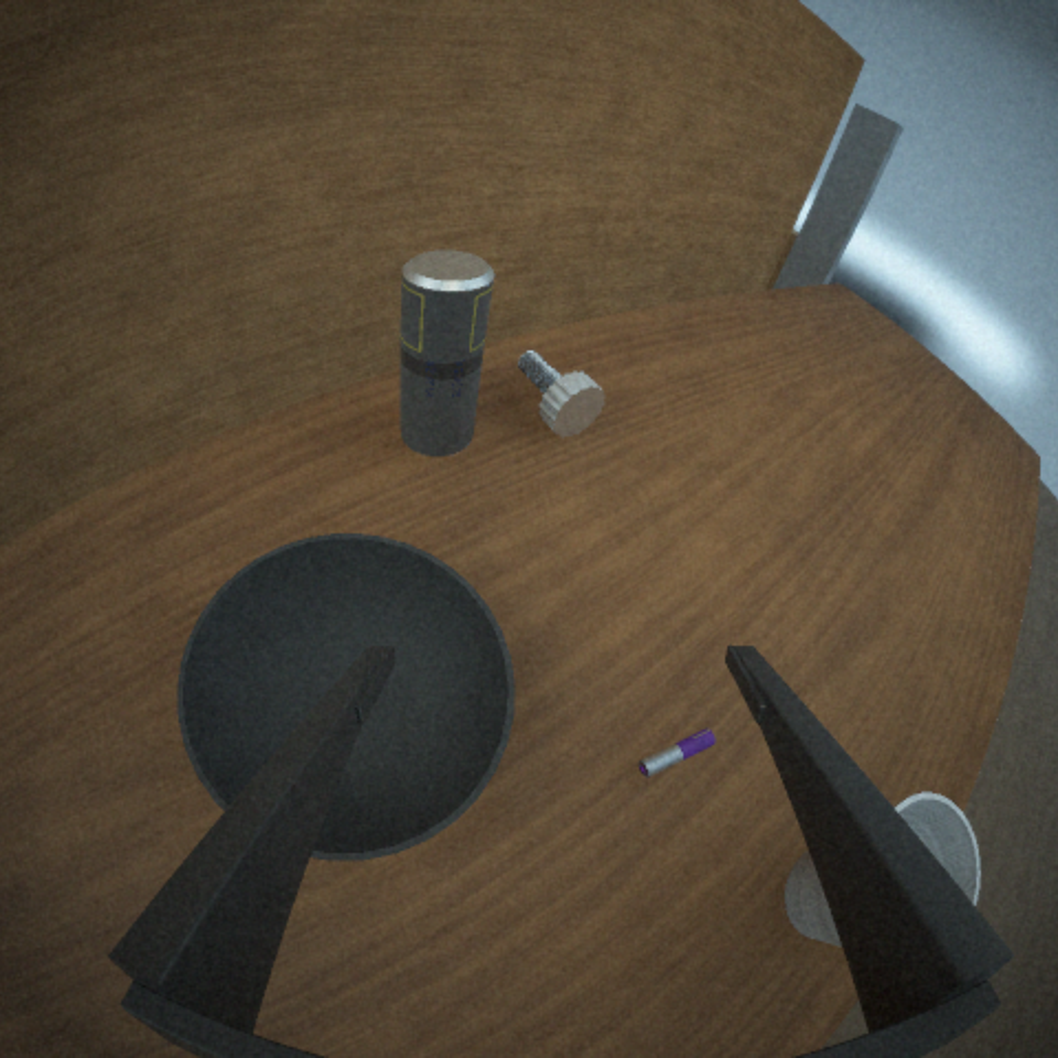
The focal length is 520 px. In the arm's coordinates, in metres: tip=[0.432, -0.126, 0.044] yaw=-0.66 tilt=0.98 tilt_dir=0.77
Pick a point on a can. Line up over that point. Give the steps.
Can: at (441, 349)
Going straight down, the gripper lands at: (515, 743)
Offset right in the image ≈ -0.064 m
Offset up in the image ≈ 0.185 m
Image right, in the arm's axes = (cos(yaw), sin(yaw)) = (cos(-0.66), sin(-0.66)) = (0.790, -0.613)
Image up, in the arm's axes = (-sin(yaw), cos(yaw)) = (0.613, 0.790)
Move = offset right × image right + offset up × image up = -0.064 × (0.790, -0.613) + 0.185 × (0.613, 0.790) = (0.063, 0.185) m
Target = tip + move = (0.432, -0.126) + (0.063, 0.185) = (0.495, 0.059) m
Distance to move = √(0.063² + 0.185²) = 0.195 m
Already lined up (within 0.02 m)? 0.195 ≥ 0.02, so no
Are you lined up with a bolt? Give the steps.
Bolt: at (563, 400)
Going straight down, the gripper lands at: (515, 743)
Offset right in the image ≈ 0.018 m
Offset up in the image ≈ 0.223 m
Image right, in the arm's axes = (cos(yaw), sin(yaw)) = (cos(-0.66), sin(-0.66)) = (0.790, -0.613)
Image up, in the arm's axes = (-sin(yaw), cos(yaw)) = (0.613, 0.790)
Move = offset right × image right + offset up × image up = 0.018 × (0.790, -0.613) + 0.223 × (0.613, 0.790) = (0.151, 0.165) m
Target = tip + move = (0.432, -0.126) + (0.151, 0.165) = (0.583, 0.039) m
Distance to move = √(0.151² + 0.165²) = 0.224 m
Lined up (within 0.02 m)? 0.224 ≥ 0.02, so no
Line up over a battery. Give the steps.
Battery: at (675, 752)
Going straight down, the gripper lands at: (515, 743)
Offset right in the image ≈ 0.082 m
Offset up in the image ≈ -0.006 m
Image right, in the arm's axes = (cos(yaw), sin(yaw)) = (cos(-0.66), sin(-0.66)) = (0.790, -0.613)
Image up, in the arm's axes = (-sin(yaw), cos(yaw)) = (0.613, 0.790)
Move = offset right × image right + offset up × image up = 0.082 × (0.790, -0.613) + (-0.006) × (0.613, 0.790) = (0.061, -0.055) m
Target = tip + move = (0.432, -0.126) + (0.061, -0.055) = (0.493, -0.181) m
Distance to move = √(0.061² + (-0.055)²) = 0.082 m
Already lined up (within 0.02 m)? 0.082 ≥ 0.02, so no
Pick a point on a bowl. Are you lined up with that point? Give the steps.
Bowl: at (309, 642)
Going straight down, the gripper lands at: (515, 743)
Offset right in the image ≈ -0.111 m
Offset up in the image ≈ 0.038 m
Image right, in the arm's axes = (cos(yaw), sin(yaw)) = (cos(-0.66), sin(-0.66)) = (0.790, -0.613)
Image up, in the arm's axes = (-sin(yaw), cos(yaw)) = (0.613, 0.790)
Move = offset right × image right + offset up × image up = -0.111 × (0.790, -0.613) + 0.038 × (0.613, 0.790) = (-0.064, 0.098) m
Target = tip + move = (0.432, -0.126) + (-0.064, 0.098) = (0.368, -0.028) m
Distance to move = √((-0.064)² + 0.098²) = 0.117 m
Lined up (within 0.02 m)? 0.117 ≥ 0.02, so no
